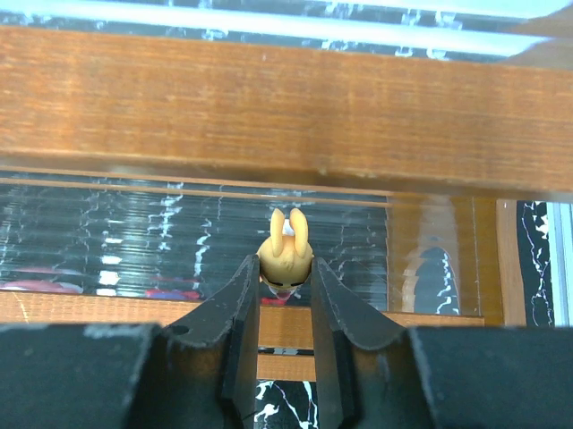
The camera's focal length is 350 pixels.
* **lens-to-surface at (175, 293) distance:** 12.8 inches.
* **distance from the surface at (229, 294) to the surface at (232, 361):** 1.2 inches.
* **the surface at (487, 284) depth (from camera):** 7.0 inches.
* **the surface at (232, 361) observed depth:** 2.8 inches.
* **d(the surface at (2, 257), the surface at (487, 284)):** 15.7 inches.
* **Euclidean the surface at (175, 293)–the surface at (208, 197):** 3.8 inches.
